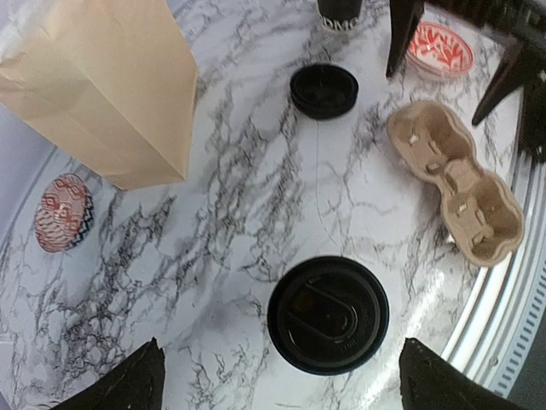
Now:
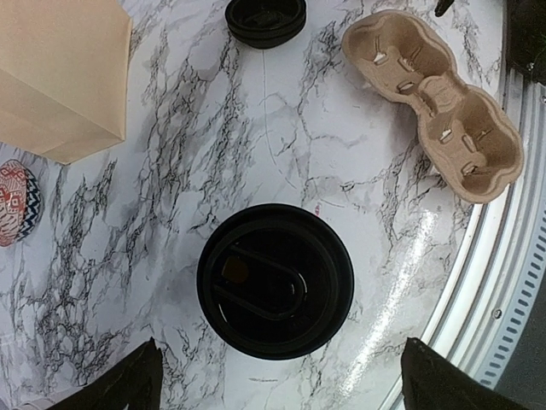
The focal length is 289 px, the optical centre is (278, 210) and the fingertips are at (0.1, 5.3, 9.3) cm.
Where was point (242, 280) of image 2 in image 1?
[307, 310]
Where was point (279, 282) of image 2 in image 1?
[336, 314]
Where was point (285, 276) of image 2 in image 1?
[342, 309]
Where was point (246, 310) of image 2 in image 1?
[309, 333]
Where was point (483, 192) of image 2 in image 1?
[488, 258]
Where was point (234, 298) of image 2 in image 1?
[300, 323]
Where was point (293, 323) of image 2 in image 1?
[344, 345]
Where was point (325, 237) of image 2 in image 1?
[373, 283]
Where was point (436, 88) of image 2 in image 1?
[458, 171]
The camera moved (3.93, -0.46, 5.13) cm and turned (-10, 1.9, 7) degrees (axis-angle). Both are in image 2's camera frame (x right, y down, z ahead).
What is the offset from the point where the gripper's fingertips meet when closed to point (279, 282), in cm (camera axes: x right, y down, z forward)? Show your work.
Same point in image 1: (336, 314)
Lens distortion: too large to triangulate
Depth: about 14.3 cm
Right of the camera = (x - centre x) * depth / focal length = (279 - 278) * 14.3 / 289 = 0.0 cm
Down from the camera = (y - centre y) * depth / focal length = (282 - 210) * 14.3 / 289 = 3.6 cm
Offset = (right, down, depth) - fingertips = (0.0, 3.6, 14.3) - (0.1, 5.3, 9.3) = (-0.1, -1.7, 5.0) cm
Between the fingers? no
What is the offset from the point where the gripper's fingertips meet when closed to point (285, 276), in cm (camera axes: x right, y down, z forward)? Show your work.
Same point in image 1: (342, 309)
Lens distortion: too large to triangulate
Depth: about 14.2 cm
Right of the camera = (x - centre x) * depth / focal length = (285 - 278) * 14.2 / 289 = 0.3 cm
Down from the camera = (y - centre y) * depth / focal length = (276 - 210) * 14.2 / 289 = 3.2 cm
Offset = (right, down, depth) - fingertips = (0.3, 3.2, 14.2) - (0.1, 5.3, 9.3) = (0.2, -2.1, 4.9) cm
Between the fingers? no
